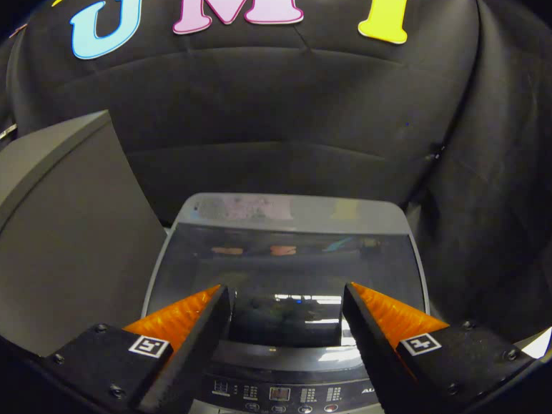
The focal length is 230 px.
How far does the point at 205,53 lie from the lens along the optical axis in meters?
0.42

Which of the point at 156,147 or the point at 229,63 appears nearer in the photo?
the point at 229,63

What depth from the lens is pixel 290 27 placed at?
37.0 cm

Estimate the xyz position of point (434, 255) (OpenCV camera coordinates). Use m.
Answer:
(0.542, 0.204, 0.642)

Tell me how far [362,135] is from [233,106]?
36.8 cm

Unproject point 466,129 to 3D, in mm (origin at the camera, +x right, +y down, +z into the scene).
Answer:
(587, -265, 484)

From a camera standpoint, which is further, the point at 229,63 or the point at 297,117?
the point at 297,117

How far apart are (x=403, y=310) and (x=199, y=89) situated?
0.63m

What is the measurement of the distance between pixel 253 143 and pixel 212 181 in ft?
0.67

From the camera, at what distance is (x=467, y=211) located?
1.678ft

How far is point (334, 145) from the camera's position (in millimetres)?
619

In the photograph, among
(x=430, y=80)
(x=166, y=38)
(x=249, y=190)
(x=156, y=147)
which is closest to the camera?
(x=166, y=38)

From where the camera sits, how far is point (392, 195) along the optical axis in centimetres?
76.7

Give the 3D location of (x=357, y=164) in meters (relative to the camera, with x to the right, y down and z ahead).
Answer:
(0.250, -0.148, 0.669)

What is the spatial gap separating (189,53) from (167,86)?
0.12m

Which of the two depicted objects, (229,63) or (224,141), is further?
(224,141)

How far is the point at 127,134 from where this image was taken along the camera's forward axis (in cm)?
57.1

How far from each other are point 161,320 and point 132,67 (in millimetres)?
678

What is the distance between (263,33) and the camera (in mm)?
383

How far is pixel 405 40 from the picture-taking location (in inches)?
14.12

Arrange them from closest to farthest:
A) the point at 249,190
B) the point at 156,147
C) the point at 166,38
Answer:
the point at 166,38
the point at 156,147
the point at 249,190

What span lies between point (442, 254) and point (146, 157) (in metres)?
1.03

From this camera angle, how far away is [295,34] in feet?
1.26
